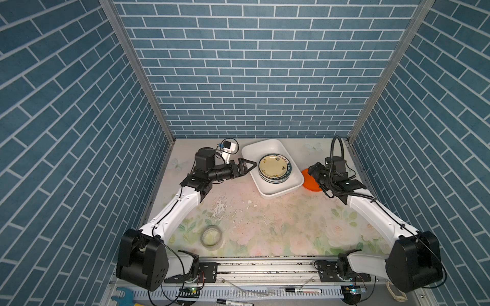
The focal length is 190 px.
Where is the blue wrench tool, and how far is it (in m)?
(128, 300), 0.687 m
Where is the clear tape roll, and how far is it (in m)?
(211, 237), 0.847 m
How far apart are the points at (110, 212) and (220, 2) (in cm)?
92.7
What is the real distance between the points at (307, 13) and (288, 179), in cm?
75.0
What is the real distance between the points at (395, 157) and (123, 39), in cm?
133.0
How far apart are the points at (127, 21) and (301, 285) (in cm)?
127.3
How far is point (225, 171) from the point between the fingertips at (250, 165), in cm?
11.9
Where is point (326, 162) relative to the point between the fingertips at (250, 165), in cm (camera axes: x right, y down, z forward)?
27.6, -1.9, -9.0
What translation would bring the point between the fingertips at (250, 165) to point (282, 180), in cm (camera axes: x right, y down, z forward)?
16.3, 9.3, 23.5
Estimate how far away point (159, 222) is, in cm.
45.8
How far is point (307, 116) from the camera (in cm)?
114.7
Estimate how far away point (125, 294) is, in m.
0.698
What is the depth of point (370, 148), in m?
1.085
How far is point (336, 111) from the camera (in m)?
1.124
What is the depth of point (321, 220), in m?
0.896
